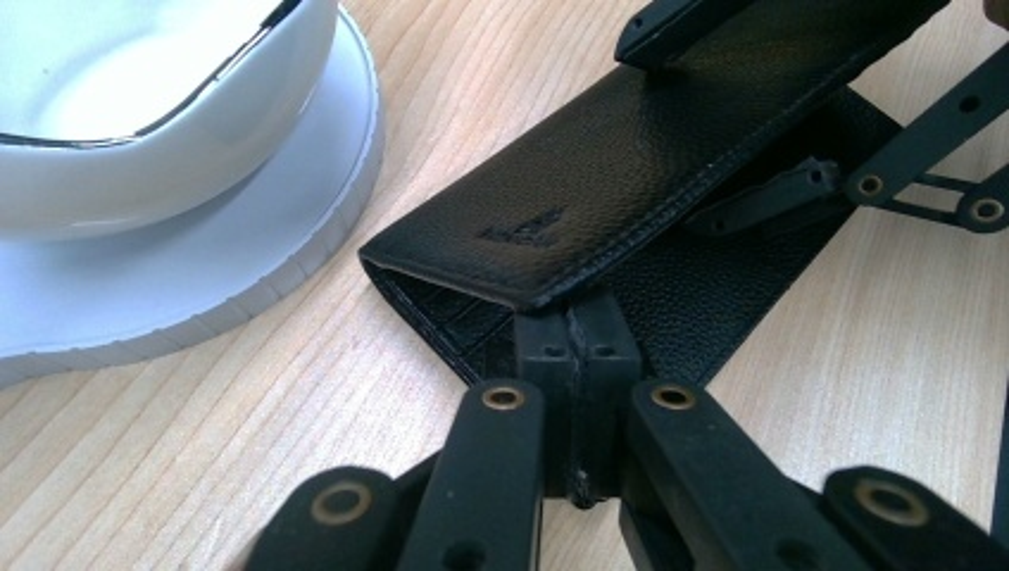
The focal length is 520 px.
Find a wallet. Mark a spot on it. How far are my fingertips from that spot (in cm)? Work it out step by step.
Where the fingertips would meet: at (549, 319), depth ≈ 11.4 cm
Wallet: at (555, 224), depth ≈ 11.1 cm
Forward = object depth - fingertip depth = 11.1 - 11.4 = -0.3 cm
Right of the fingertips ≈ 0.1 cm
Down from the fingertips ≈ -2.1 cm
Straight-line distance = √(forward² + right² + down²) = √((-0.3)² + 0.1² + (-2.1)²) = 2.1 cm
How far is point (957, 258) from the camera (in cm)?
18.9
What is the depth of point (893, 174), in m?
0.12
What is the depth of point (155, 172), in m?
0.11
